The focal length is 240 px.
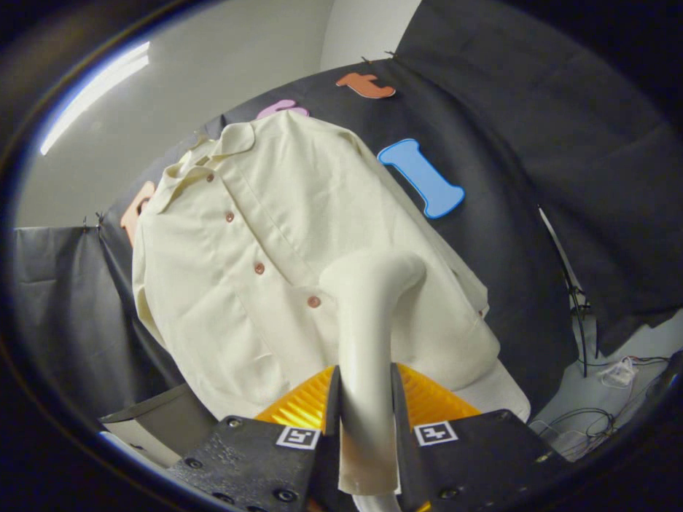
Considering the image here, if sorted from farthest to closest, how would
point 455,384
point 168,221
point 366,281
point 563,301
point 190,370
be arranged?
1. point 563,301
2. point 168,221
3. point 190,370
4. point 455,384
5. point 366,281

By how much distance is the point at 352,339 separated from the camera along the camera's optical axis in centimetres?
13.7

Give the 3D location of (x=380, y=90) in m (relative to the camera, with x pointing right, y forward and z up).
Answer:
(0.127, 0.728, 0.769)

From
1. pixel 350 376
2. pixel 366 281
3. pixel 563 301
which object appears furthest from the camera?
pixel 563 301

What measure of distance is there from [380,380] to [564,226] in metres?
0.826

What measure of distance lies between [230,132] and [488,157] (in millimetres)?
715

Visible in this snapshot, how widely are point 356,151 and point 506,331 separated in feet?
2.054

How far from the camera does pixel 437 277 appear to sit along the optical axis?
0.774 ft

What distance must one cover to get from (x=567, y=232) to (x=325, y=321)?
804 mm

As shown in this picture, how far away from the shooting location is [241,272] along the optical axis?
274 millimetres

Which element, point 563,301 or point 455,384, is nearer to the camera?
point 455,384

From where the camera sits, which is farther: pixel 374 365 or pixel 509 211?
pixel 509 211

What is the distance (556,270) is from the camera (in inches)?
20.21

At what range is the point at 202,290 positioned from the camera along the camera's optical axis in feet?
0.906

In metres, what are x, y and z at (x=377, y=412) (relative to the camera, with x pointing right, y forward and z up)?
(0.016, 0.095, -0.091)

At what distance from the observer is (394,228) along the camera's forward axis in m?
0.262

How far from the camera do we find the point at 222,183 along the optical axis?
31.5 cm

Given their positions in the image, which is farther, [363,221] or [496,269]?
[496,269]

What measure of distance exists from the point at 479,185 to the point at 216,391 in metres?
0.810

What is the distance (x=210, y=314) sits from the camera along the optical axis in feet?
0.871

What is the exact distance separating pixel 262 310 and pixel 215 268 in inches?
3.73

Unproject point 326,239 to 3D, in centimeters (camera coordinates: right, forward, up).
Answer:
(-1.8, 27.7, 2.2)

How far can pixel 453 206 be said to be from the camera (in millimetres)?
607
